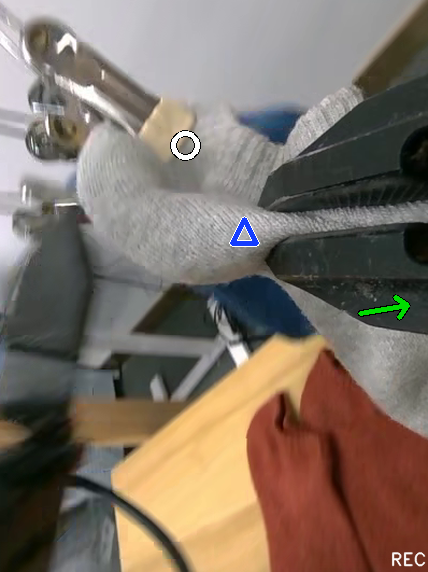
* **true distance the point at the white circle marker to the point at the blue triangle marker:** 0.037m.
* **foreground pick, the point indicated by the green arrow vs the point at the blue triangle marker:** The point indicated by the green arrow.
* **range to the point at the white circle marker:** 0.109m.
